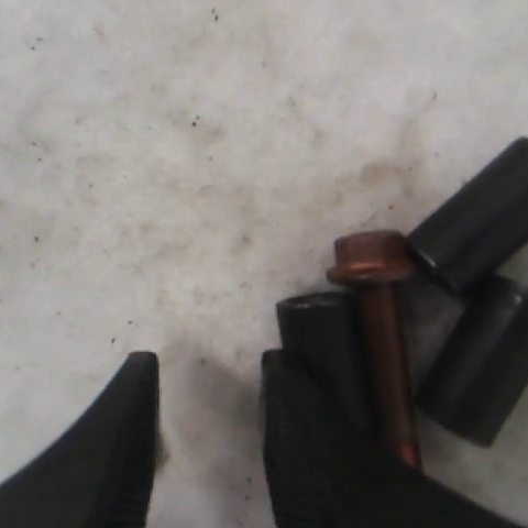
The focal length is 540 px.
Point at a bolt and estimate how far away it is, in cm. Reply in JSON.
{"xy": [372, 261], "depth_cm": 11.6}
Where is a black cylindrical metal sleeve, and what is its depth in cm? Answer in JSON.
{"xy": [512, 198], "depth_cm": 11.2}
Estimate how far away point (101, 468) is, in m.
0.07
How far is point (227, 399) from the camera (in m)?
0.14
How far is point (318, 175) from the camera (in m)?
0.13
